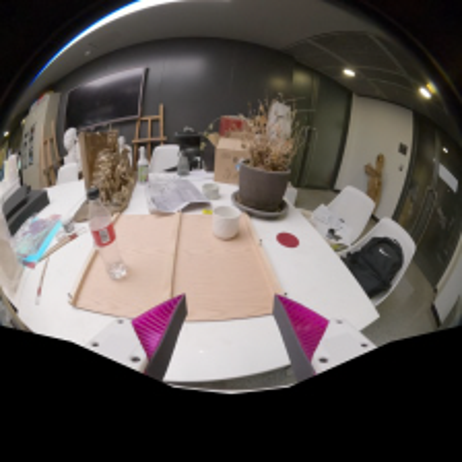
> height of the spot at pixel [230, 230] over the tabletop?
4.3 centimeters
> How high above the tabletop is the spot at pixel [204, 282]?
0.0 centimeters
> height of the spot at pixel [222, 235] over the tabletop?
2.0 centimeters
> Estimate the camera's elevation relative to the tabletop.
37.0 centimeters
